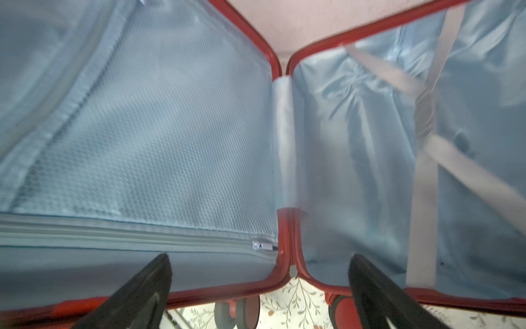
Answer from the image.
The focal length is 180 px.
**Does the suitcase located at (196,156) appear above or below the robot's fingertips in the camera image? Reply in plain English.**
The suitcase located at (196,156) appears above the robot's fingertips in the camera image.

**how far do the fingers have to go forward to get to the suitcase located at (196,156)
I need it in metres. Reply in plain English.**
0.102 m along the approach axis.

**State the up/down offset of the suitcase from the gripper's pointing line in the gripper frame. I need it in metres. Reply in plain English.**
Move 0.011 m up.

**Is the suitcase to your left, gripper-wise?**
Yes.

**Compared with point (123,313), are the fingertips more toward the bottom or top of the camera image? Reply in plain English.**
The fingertips are closer to the top edge than point (123,313).

